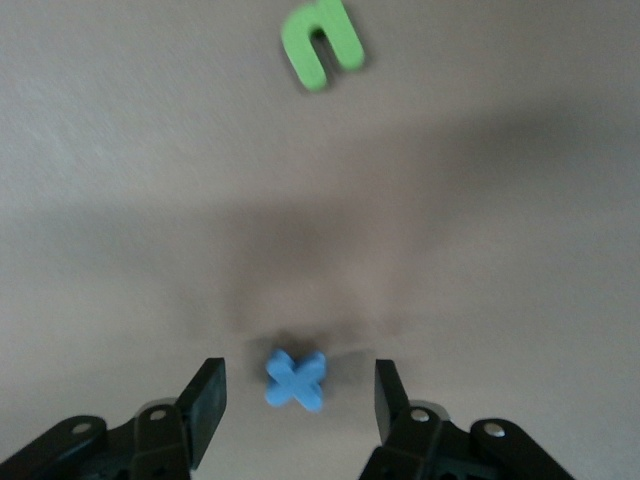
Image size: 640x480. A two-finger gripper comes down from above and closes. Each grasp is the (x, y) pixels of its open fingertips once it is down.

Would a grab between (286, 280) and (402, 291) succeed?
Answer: No

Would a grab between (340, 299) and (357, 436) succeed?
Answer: No

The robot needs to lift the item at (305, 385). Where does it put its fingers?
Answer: [[243, 371], [351, 379]]

